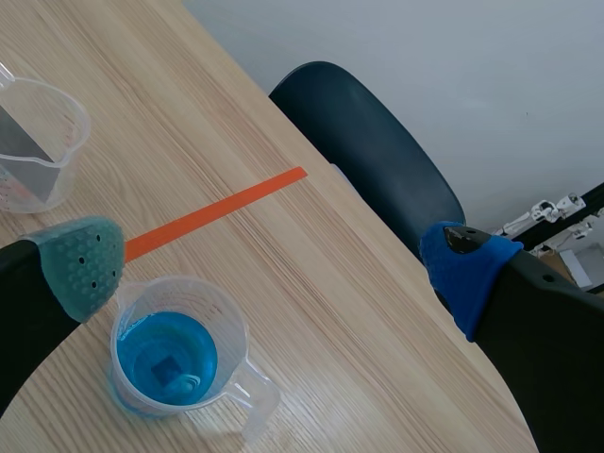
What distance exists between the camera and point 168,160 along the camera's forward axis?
17.41 inches

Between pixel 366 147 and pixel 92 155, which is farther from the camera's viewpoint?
pixel 366 147

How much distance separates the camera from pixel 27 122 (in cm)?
31.9

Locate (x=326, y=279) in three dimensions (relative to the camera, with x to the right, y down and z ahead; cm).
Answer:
(2.2, 6.9, 46.3)

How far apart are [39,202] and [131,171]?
0.10m

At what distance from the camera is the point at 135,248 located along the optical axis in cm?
36.1

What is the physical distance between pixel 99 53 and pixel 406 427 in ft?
1.96

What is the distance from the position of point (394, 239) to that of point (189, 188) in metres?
0.32

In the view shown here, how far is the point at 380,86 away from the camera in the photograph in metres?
1.22

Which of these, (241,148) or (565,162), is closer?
(241,148)

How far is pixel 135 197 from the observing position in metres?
0.39

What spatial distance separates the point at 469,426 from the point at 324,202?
34.3cm

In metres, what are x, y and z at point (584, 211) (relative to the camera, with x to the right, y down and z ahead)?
(1.135, -0.052, 1.496)

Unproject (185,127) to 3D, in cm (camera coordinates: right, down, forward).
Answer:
(-16.2, -12.8, 48.7)

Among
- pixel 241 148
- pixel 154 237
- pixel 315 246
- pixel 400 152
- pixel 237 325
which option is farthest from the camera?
pixel 400 152

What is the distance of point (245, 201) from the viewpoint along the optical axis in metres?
0.47

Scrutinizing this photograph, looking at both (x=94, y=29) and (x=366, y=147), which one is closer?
(x=94, y=29)

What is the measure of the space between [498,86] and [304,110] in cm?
88.1

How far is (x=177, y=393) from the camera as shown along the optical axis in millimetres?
297

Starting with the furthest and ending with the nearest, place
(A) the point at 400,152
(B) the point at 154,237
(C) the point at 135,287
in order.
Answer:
(A) the point at 400,152, (B) the point at 154,237, (C) the point at 135,287

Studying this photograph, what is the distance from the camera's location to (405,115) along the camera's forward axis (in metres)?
1.30

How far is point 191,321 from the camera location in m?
0.31

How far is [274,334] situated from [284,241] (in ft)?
0.40
